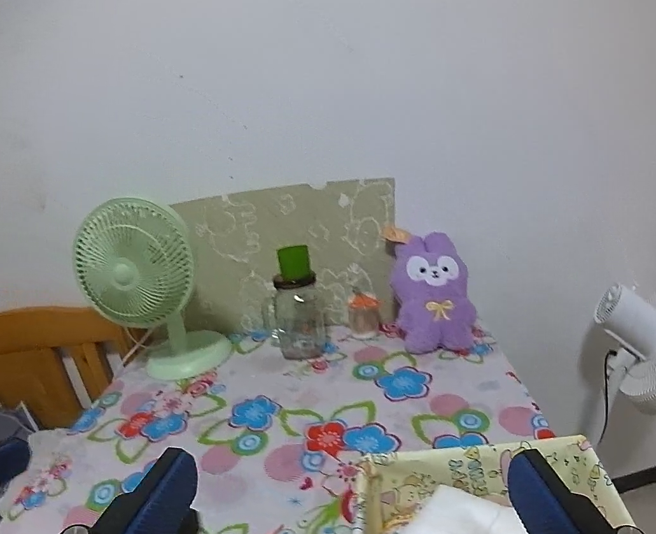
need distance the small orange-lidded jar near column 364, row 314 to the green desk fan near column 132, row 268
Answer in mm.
399 millimetres
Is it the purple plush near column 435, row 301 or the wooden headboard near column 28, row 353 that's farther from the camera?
the wooden headboard
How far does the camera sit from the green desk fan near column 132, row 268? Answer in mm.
536 millimetres
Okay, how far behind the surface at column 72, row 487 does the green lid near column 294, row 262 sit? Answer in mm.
258 millimetres
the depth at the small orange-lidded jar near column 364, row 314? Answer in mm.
693 millimetres
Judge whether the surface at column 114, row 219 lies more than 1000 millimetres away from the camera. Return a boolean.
false
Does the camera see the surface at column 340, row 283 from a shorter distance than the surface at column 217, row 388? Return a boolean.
false
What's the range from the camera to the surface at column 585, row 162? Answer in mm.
670 millimetres
